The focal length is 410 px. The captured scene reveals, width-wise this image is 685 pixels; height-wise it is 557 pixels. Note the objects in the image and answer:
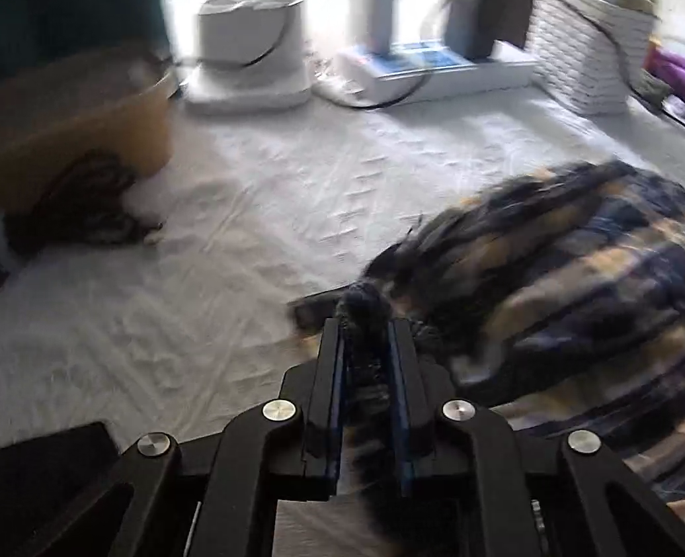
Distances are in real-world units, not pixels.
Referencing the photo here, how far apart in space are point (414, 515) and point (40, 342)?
0.161 m

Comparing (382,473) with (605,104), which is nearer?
(382,473)

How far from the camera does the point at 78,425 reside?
12.3 cm

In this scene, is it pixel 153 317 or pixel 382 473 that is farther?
pixel 153 317

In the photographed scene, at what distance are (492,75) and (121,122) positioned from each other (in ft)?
0.917

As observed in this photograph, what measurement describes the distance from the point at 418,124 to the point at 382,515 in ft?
0.762

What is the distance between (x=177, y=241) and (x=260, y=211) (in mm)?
44

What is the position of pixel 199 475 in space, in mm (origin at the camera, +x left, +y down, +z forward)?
(27, 38, 68)

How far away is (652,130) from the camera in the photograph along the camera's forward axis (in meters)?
0.295

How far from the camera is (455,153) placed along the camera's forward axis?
0.237 metres

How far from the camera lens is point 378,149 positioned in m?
0.234

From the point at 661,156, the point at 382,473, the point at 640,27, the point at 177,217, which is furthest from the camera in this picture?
the point at 661,156

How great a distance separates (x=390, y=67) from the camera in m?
0.264

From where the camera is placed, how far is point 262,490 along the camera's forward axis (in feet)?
0.204

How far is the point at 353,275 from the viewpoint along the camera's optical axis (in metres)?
0.176

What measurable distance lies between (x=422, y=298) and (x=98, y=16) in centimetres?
26.0

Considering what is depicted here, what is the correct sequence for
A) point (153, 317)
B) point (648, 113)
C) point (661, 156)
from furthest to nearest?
point (648, 113) → point (661, 156) → point (153, 317)

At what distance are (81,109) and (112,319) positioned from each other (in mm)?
107

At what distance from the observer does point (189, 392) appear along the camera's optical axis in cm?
13.9

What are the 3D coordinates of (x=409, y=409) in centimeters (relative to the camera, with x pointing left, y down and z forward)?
(-1.3, 2.7, 8.1)

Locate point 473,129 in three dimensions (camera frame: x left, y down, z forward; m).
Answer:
(-0.090, -0.101, 0.257)

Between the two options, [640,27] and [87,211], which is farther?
[640,27]

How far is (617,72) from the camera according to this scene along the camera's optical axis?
0.262 m
